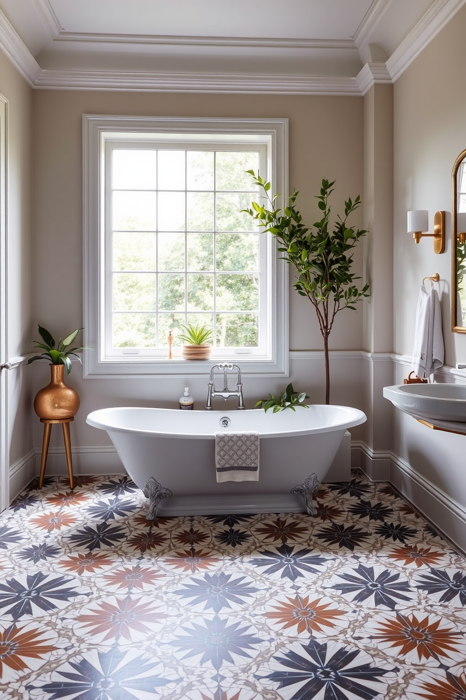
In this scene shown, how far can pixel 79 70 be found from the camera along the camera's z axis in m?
3.53

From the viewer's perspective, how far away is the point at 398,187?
3.45 m

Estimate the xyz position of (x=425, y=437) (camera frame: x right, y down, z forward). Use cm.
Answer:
(114, 51, 304)

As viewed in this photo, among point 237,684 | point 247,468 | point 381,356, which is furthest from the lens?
point 381,356

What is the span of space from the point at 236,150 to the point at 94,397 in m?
2.10

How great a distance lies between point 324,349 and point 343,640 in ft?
7.11

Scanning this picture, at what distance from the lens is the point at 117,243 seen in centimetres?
386

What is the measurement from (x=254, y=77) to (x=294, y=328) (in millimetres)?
1784

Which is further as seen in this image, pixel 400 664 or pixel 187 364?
pixel 187 364

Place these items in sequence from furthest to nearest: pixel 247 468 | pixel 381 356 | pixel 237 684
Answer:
pixel 381 356 > pixel 247 468 > pixel 237 684

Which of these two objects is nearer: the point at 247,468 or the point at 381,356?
the point at 247,468

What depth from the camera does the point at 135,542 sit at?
267 centimetres

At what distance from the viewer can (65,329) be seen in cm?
368

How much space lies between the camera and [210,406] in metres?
3.60

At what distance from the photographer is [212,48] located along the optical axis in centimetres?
353

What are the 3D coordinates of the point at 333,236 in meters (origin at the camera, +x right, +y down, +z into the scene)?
(0.69, -0.78, 3.54)

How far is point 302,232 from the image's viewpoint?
3.49 m

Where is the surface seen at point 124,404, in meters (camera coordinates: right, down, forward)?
(-0.79, 0.39, 3.74)

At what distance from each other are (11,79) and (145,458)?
8.10 ft

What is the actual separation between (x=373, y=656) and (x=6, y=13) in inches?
146

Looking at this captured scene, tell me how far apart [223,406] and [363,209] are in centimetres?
176

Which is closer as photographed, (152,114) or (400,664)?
(400,664)

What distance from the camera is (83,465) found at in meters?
3.73
